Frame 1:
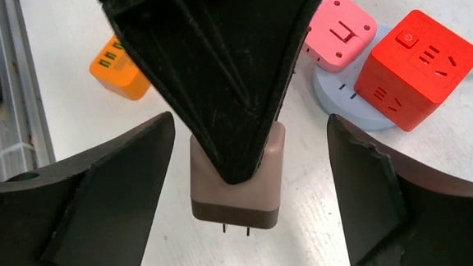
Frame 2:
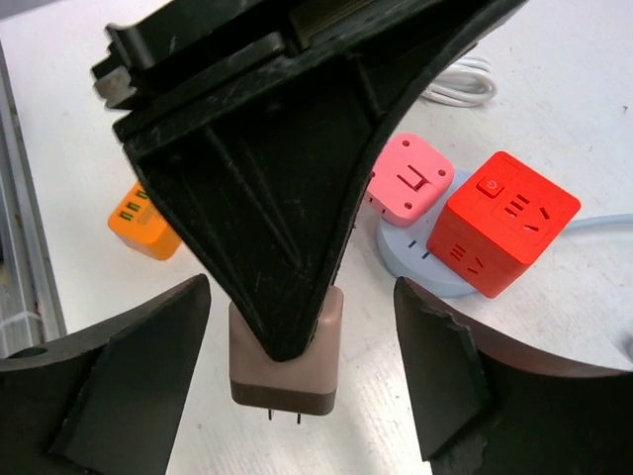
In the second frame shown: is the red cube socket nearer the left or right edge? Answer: right
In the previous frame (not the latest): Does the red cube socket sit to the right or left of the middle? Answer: right
